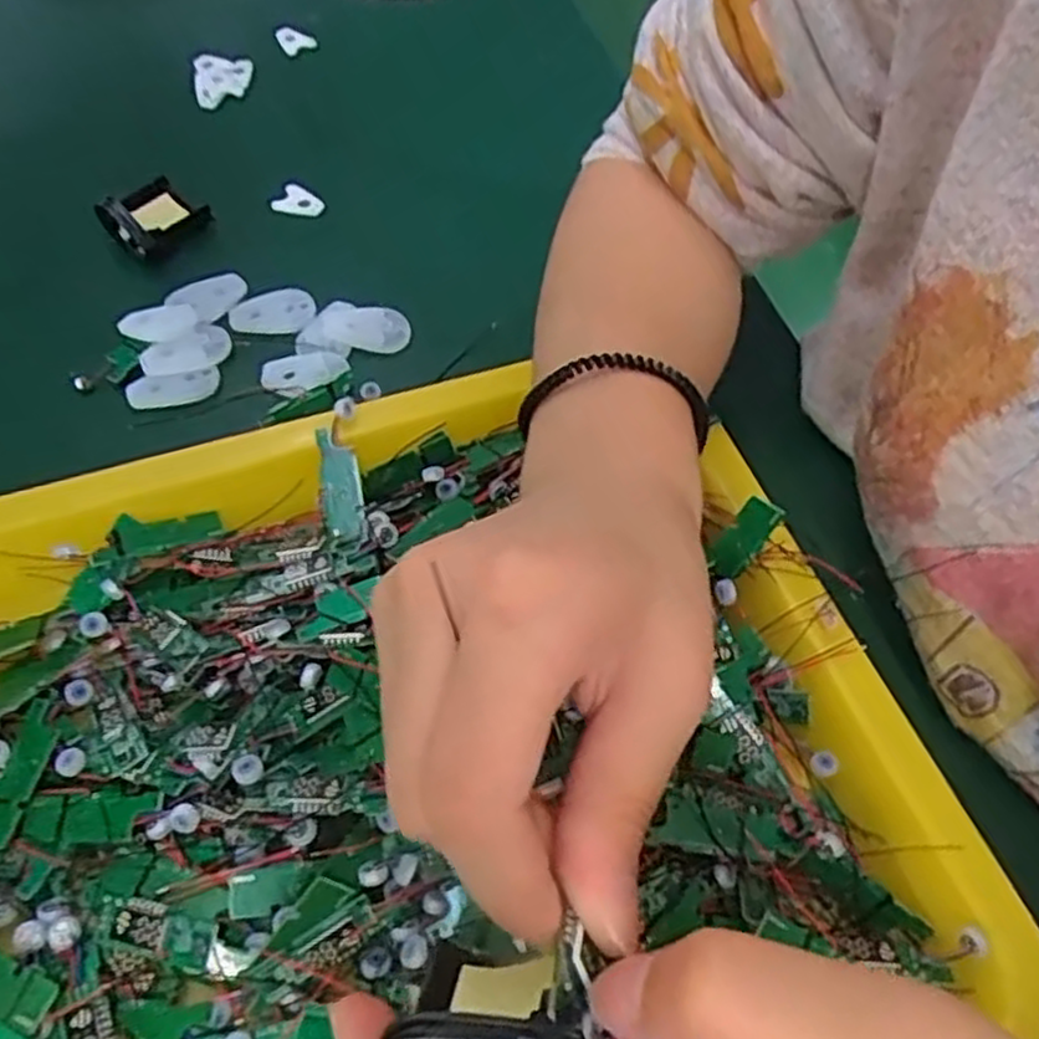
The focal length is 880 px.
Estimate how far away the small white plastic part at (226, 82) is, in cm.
46.7
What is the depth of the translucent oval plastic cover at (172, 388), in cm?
35.3
